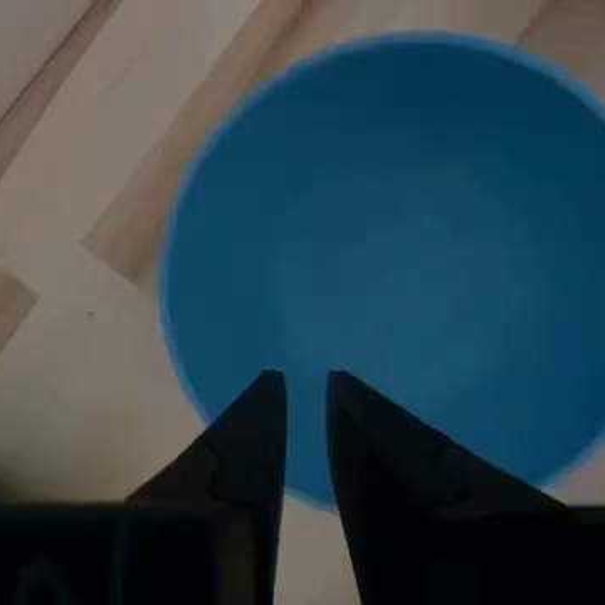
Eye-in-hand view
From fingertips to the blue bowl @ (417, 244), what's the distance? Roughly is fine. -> 131 mm
